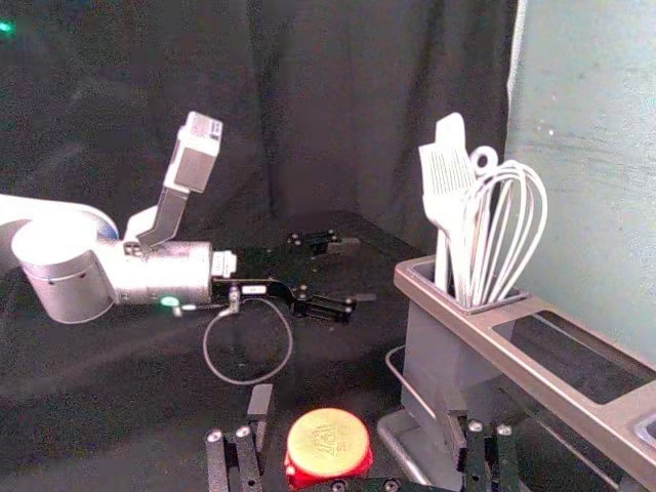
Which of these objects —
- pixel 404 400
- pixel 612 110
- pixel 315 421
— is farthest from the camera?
pixel 612 110

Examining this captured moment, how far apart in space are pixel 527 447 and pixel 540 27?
0.725m

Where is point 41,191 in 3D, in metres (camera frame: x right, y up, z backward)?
(-0.490, 0.095, -0.685)

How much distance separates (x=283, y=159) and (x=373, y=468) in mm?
603

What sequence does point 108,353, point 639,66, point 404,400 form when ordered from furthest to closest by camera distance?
point 639,66, point 108,353, point 404,400

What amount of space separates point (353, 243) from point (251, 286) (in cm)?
12.0

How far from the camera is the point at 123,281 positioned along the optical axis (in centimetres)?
33.5

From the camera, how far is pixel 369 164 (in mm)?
850

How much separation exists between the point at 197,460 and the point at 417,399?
18.5 cm

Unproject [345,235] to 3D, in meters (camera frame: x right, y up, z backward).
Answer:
(0.035, 0.022, -0.767)

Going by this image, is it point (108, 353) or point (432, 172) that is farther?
point (108, 353)

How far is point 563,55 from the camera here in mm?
701

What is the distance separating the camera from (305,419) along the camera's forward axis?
0.485 feet

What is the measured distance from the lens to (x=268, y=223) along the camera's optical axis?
81.5 cm

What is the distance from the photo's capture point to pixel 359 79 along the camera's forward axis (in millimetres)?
763

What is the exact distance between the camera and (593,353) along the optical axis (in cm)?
20.9

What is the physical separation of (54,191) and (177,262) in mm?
500

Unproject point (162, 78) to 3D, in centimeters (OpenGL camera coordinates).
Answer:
(-27.2, 27.8, -66.2)

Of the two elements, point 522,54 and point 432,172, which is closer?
point 432,172

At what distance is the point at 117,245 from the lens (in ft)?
1.113

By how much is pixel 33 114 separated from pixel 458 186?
2.273 ft

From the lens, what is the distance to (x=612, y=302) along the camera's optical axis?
0.713m

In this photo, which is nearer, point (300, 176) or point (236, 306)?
point (236, 306)
